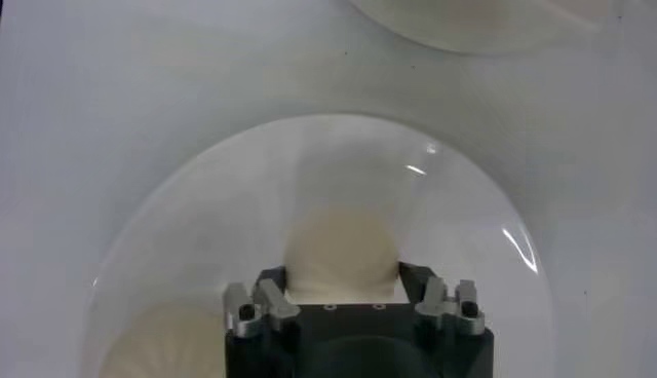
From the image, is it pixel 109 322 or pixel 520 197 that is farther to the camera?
pixel 520 197

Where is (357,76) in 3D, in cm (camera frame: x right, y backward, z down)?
(1.9, -24.4, -8.6)

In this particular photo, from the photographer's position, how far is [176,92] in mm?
227

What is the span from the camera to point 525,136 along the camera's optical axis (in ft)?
0.861

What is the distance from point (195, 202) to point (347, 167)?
9.9 cm

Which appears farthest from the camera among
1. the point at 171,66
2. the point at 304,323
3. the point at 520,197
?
the point at 520,197

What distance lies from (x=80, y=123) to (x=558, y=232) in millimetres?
358

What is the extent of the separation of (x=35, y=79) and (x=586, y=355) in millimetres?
453

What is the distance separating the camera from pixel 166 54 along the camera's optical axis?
0.741 ft

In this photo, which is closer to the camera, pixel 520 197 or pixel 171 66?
pixel 171 66

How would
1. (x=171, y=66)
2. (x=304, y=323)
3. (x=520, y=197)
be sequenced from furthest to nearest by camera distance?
(x=520, y=197)
(x=171, y=66)
(x=304, y=323)

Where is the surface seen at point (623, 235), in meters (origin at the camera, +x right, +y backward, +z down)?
(0.242, -0.277, 0.033)

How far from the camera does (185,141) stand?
228 millimetres

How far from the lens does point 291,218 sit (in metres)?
0.231

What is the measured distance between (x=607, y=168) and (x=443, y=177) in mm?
156

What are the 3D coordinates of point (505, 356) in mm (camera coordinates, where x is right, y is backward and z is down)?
(129, -248, 119)

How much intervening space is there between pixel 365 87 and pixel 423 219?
10.3 cm

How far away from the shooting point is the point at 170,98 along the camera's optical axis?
226mm

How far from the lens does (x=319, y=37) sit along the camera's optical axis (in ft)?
0.787

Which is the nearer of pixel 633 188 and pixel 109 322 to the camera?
pixel 109 322

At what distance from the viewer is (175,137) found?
0.745ft

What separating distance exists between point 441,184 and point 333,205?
0.248 feet

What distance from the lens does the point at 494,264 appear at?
9.49 inches
